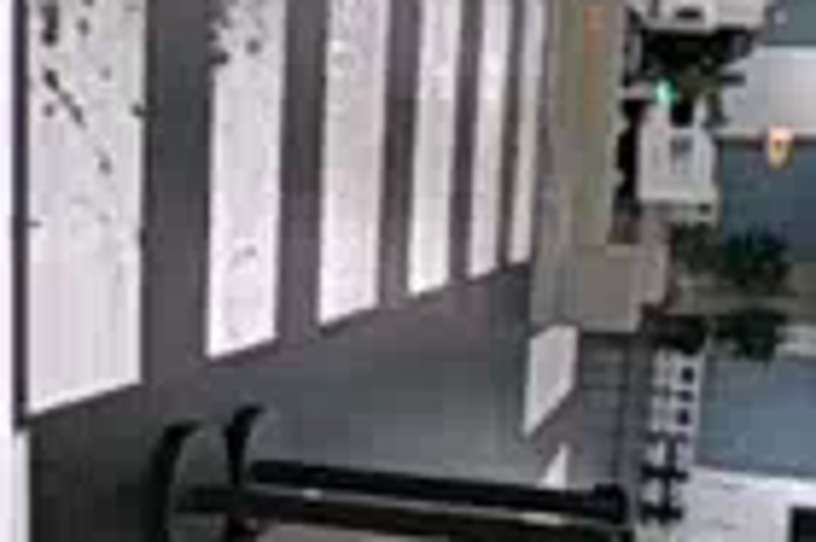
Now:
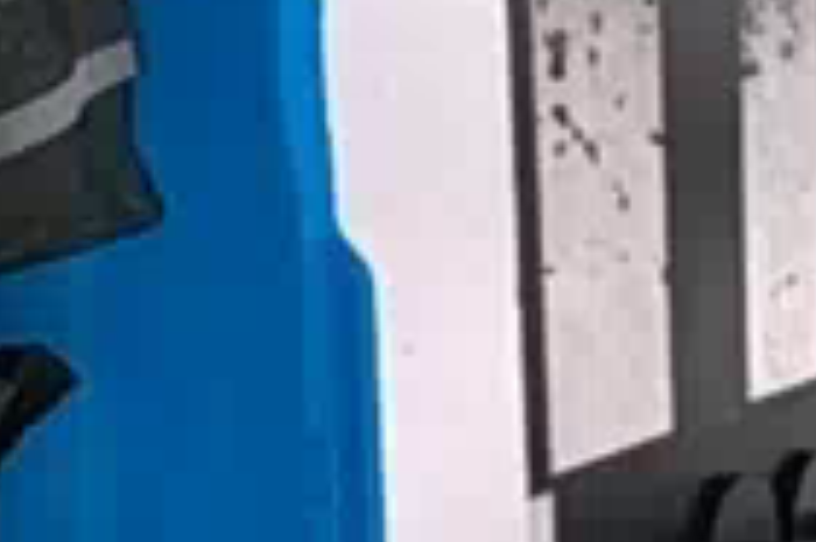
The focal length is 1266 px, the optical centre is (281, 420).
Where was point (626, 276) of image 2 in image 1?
[105, 236]
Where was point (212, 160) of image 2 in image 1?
out of view
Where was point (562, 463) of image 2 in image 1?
[38, 403]
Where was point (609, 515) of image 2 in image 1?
[80, 456]
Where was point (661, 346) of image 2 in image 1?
[133, 303]
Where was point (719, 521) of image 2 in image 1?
[179, 464]
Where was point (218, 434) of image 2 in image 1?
out of view
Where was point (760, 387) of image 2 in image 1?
[217, 346]
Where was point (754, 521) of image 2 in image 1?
[208, 466]
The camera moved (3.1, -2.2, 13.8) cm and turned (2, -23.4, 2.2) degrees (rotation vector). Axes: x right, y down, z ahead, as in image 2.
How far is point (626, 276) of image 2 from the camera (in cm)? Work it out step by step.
In image 1: (105, 236)
Lens distortion: small
Corrected for the turn = (105, 236) rotated by (-2, 23.4, -2.2) degrees = (625, 274)
Disparity in y = 274 - 276 = -2 px, too small to triangulate
Depth by eye: about 207.4 cm
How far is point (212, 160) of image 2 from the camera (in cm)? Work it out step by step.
In image 1: out of view, so can't triangulate
Depth by eye: about 28.7 cm
